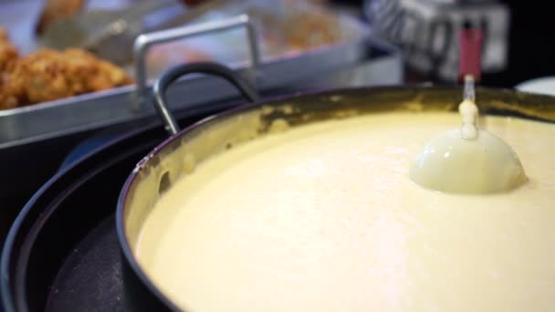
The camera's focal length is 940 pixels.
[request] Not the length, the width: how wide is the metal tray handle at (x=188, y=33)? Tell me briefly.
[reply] Somewhere near 135 mm.
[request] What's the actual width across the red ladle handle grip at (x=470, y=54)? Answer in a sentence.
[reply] I'd say 19 mm.
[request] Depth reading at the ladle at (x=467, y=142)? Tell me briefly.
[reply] Looks like 731 mm.
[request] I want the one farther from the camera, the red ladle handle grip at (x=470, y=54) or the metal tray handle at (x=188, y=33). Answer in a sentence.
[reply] It would be the metal tray handle.
